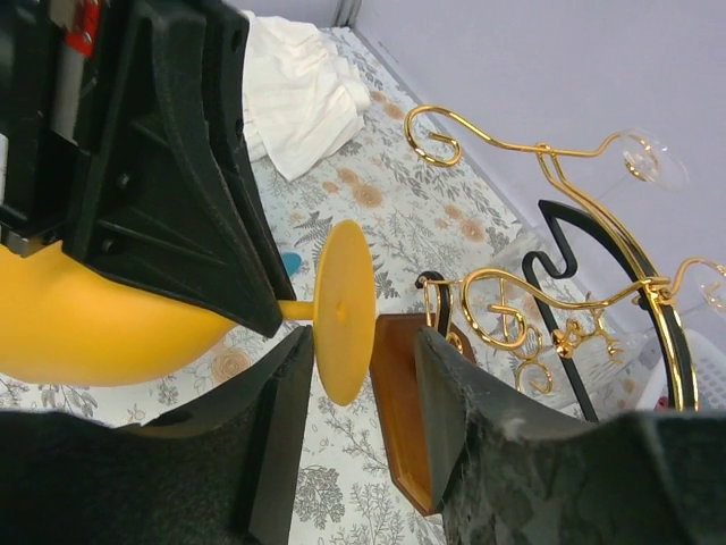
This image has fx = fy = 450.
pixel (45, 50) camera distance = 0.120 meters
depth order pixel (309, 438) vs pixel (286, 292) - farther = pixel (309, 438)
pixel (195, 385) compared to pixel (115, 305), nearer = pixel (115, 305)
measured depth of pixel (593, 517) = 0.042 meters
